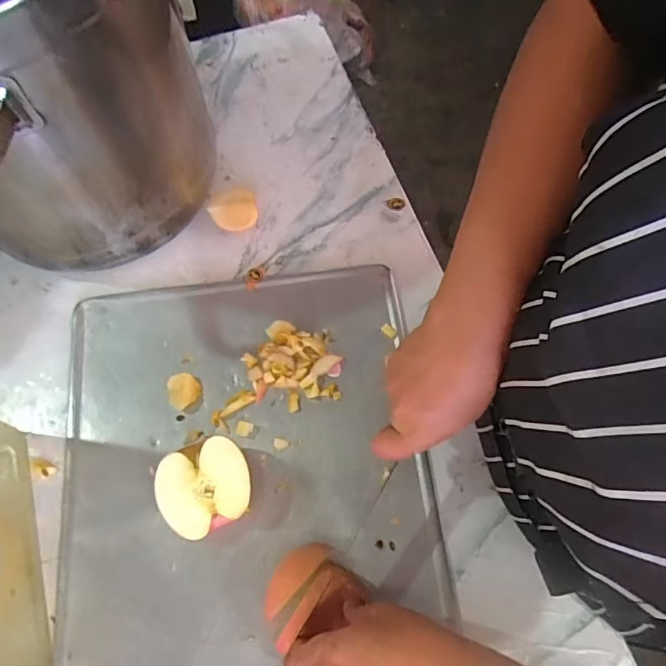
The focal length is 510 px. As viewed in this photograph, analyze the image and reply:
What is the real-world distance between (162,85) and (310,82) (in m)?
0.253

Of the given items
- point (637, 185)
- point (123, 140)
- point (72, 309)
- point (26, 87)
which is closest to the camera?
point (637, 185)

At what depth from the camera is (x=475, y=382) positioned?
1.122 feet

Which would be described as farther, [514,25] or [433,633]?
[514,25]

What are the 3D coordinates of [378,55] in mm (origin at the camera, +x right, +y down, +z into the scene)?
(127, -779, 1430)

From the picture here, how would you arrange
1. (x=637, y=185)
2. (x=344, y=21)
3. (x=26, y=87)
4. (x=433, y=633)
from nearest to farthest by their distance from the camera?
(x=637, y=185)
(x=433, y=633)
(x=26, y=87)
(x=344, y=21)

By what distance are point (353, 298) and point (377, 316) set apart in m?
0.032

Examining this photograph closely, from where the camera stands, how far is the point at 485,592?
43.3cm

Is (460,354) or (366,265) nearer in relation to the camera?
(460,354)

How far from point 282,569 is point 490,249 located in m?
0.319

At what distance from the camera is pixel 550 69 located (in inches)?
10.94

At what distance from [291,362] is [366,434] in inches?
3.93

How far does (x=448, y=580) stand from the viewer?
1.429 ft

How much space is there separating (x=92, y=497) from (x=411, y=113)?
1.318 meters

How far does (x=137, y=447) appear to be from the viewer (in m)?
0.480

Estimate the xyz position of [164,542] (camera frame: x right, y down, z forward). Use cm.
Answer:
(-14.9, 18.6, 45.0)

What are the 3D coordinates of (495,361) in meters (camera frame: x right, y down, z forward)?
(0.108, 0.019, 0.336)

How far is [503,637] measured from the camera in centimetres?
42.1

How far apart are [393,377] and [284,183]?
0.993ft

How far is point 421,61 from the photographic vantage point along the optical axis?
1428 millimetres

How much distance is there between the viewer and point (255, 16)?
1413 millimetres

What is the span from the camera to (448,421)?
35.4cm

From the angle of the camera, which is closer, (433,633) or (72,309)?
(433,633)
